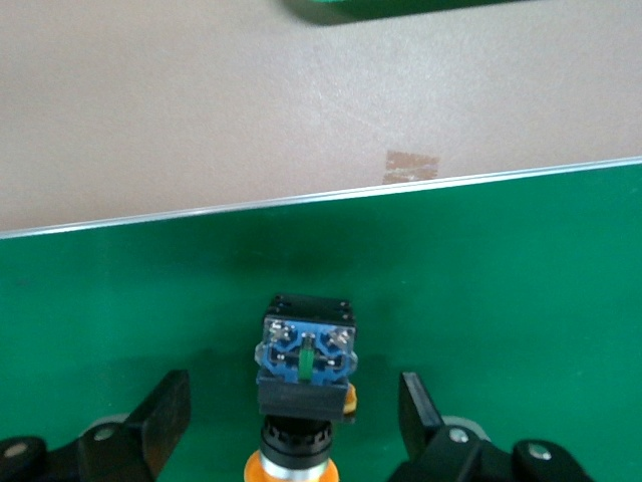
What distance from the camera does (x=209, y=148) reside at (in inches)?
8.56

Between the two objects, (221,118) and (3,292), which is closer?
(3,292)

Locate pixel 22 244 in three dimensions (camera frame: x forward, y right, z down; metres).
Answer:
(0.159, -0.125, 0.001)

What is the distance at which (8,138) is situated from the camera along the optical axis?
219mm

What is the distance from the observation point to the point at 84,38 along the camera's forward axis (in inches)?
8.15

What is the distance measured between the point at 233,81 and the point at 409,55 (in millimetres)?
96

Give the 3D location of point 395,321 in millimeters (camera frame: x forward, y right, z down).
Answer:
(162, 30, 33)

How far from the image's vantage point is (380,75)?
0.21m

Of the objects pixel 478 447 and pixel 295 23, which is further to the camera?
pixel 295 23

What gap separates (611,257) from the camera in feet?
0.51

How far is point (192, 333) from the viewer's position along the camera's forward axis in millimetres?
165

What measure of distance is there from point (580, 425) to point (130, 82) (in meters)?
0.28

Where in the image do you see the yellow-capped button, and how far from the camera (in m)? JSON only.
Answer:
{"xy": [304, 362], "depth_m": 0.129}

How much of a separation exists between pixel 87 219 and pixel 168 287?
10.5cm

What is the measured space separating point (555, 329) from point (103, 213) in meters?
0.24

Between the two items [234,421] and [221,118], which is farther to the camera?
[221,118]

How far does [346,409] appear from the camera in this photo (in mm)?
137

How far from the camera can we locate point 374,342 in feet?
0.54
